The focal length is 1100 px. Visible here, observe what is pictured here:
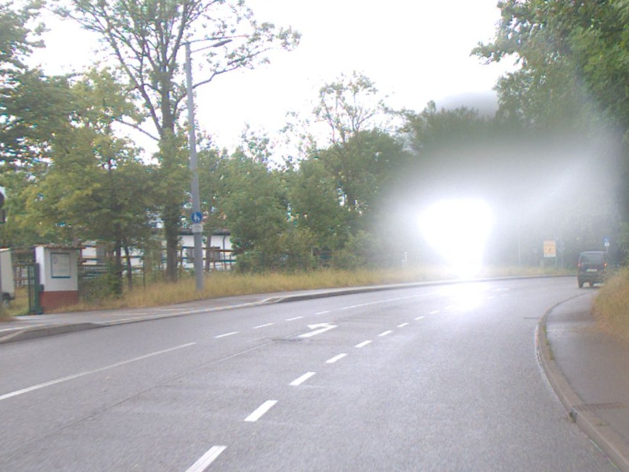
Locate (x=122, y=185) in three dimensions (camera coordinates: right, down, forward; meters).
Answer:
(-6.13, -1.56, 35.80)

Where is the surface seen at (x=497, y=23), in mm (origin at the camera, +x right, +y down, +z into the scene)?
(4509, -4990, 27089)

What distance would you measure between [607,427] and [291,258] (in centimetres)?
5240

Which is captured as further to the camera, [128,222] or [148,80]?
[148,80]

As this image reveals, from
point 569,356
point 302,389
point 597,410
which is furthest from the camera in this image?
point 569,356

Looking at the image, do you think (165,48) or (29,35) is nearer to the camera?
(29,35)

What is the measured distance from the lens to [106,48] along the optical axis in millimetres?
39437

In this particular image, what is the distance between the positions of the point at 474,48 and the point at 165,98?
1705 centimetres

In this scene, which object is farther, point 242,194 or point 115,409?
point 242,194

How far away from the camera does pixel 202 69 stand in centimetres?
4601

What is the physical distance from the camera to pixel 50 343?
19.0m

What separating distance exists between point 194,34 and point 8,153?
2095cm

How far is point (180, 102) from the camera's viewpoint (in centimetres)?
4423

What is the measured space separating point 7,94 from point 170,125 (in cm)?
1999

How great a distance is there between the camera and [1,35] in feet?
76.1

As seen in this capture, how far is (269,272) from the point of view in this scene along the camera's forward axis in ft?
175

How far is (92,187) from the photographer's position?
115 feet

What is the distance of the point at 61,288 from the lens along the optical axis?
121ft

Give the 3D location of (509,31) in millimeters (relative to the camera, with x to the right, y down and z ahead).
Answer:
(5141, -5139, 29031)

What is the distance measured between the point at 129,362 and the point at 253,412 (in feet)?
16.9

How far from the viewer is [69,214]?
3643cm

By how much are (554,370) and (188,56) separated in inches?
1127

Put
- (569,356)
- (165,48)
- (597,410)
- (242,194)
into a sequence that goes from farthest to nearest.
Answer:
(242,194) > (165,48) > (569,356) > (597,410)
